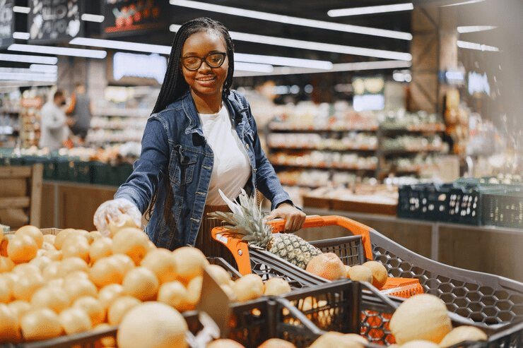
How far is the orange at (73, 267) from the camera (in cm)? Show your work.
Edges: (57, 274), (89, 267)
Actual size ≈ 8.6 cm
Apparent size = √((89 - 57)² + (274 - 267)²) = 33 px
Focal length ≈ 600 px
Distance = focal length × actual size / apparent size = 600 × 8.6 / 33 = 156.4 cm
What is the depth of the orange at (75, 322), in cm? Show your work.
Edges: (61, 324), (88, 315)
Actual size ≈ 5.9 cm
Apparent size = √((88 - 61)² + (324 - 315)²) = 28 px
Distance = focal length × actual size / apparent size = 600 × 5.9 / 28 = 126.4 cm
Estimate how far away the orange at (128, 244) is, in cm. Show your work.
Edges: (114, 234), (147, 251)
Actual size ≈ 10.1 cm
Apparent size = √((147 - 114)² + (251 - 234)²) = 37 px
Distance = focal length × actual size / apparent size = 600 × 10.1 / 37 = 163.8 cm
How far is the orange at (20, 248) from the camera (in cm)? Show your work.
Edges: (6, 248), (38, 248)
Actual size ≈ 9.3 cm
Apparent size = 38 - 6 = 32 px
Distance = focal length × actual size / apparent size = 600 × 9.3 / 32 = 174.4 cm
